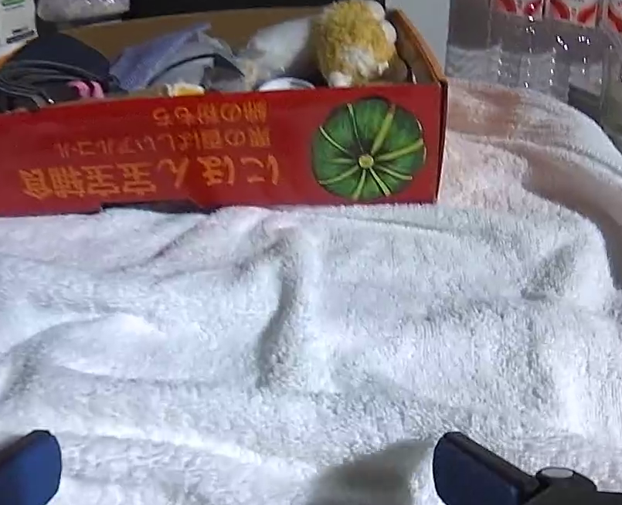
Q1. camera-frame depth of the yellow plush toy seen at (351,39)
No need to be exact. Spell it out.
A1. three hundred sixty-five millimetres

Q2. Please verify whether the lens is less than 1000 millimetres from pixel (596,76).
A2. yes

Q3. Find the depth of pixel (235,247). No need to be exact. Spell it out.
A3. two hundred eighty millimetres

